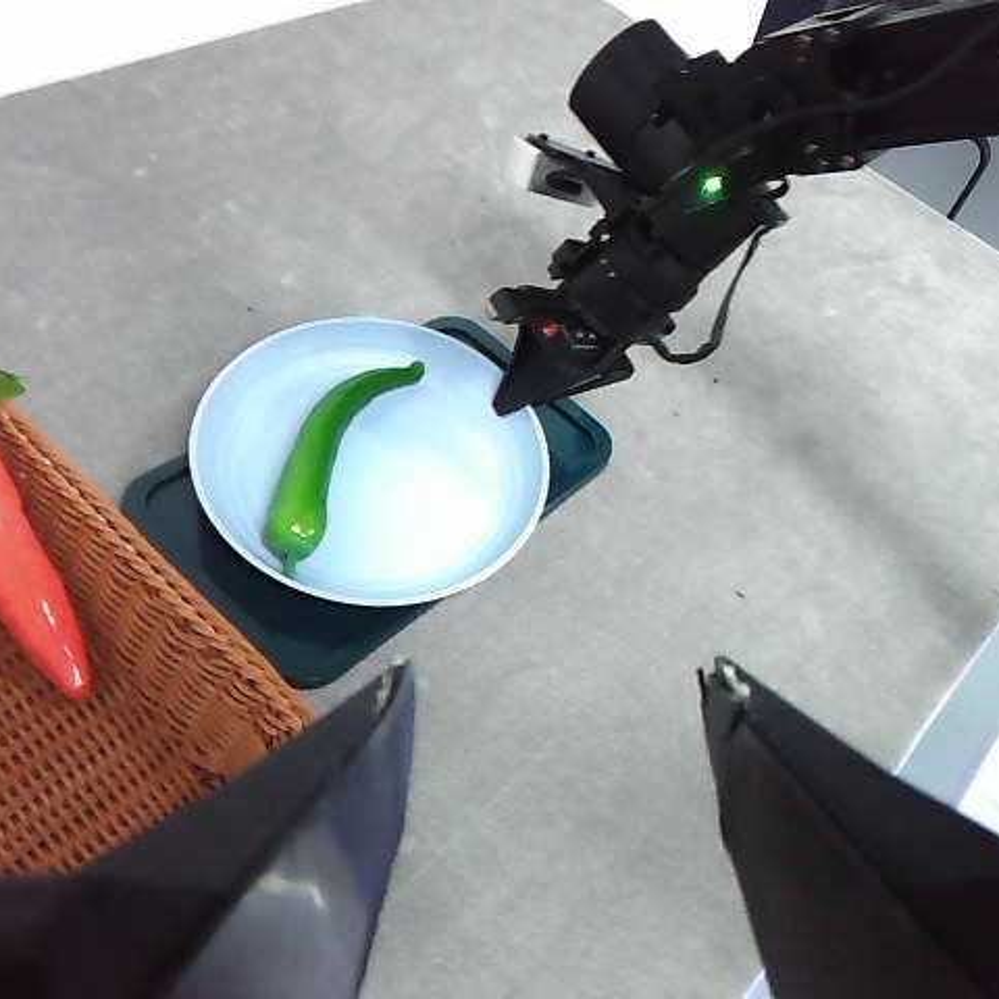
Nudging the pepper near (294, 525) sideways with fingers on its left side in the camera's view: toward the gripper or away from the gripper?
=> toward the gripper
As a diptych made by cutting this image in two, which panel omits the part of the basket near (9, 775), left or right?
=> right
